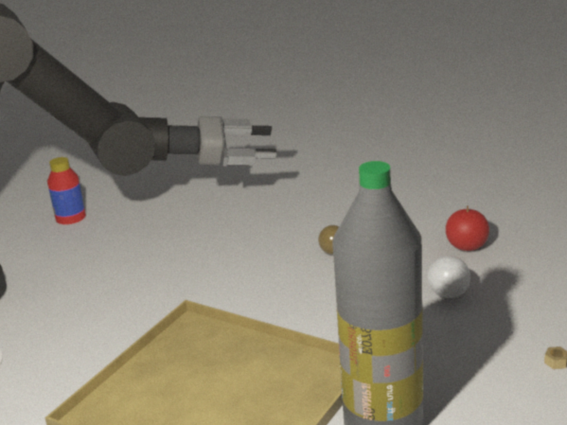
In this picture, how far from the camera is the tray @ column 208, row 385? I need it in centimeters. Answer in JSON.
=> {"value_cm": 106.7}
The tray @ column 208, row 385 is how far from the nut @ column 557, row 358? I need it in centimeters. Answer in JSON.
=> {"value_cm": 41.1}
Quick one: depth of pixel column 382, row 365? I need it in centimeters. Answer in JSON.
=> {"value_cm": 89.9}
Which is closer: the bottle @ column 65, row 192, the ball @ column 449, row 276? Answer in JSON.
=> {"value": "ball"}
